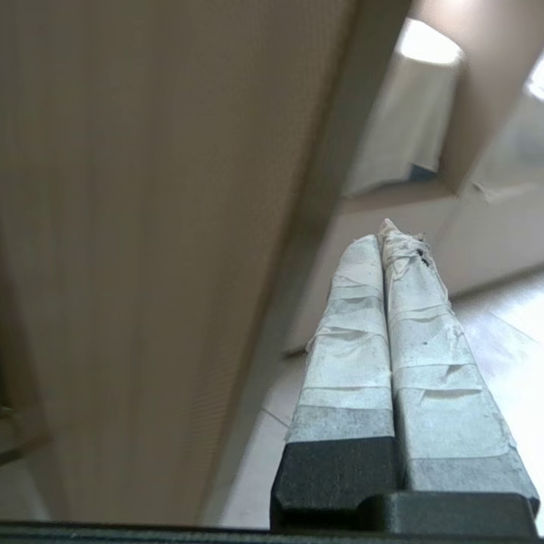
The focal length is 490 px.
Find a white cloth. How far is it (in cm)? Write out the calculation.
Pixel: (415, 100)
Edge pixels: (390, 180), (442, 35)
Size in pixels = sqrt((442 - 390)**2 + (180 - 35)**2) = 154 px
Real size ~ 29.7 cm
Depth = focal length * real size / size in pixels = 490 * 29.7 / 154 = 94.5 cm
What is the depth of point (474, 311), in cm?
163.4
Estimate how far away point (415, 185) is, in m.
1.059
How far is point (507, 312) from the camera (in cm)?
168.4
